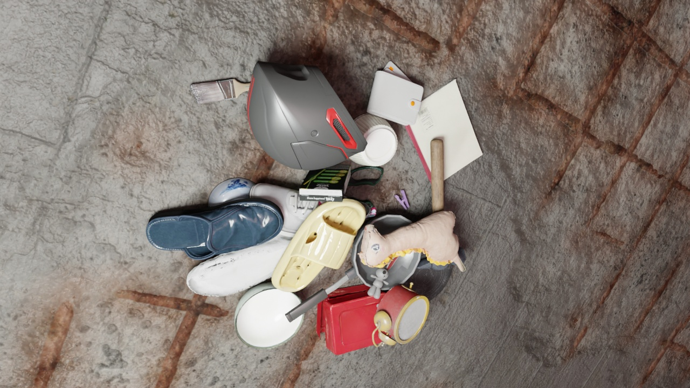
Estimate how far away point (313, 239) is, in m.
0.934
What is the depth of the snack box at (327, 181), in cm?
98.0
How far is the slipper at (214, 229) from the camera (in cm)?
93.4
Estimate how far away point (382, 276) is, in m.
1.085
